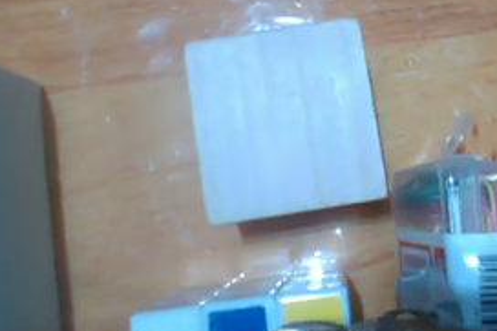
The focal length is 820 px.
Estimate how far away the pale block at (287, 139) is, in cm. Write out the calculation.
Physical span ≈ 4.8 cm
Opposite edges: (271, 32), (298, 211)
Span in the image = √((298 − 271)² + (211 − 32)²) = 181 px
Distance from the camera = focal length × physical span ÷ span in the image = 820 × 4.8 ÷ 181 = 21.7 cm
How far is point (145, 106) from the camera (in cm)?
27.0
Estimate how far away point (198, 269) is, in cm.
26.5
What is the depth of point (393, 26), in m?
0.274
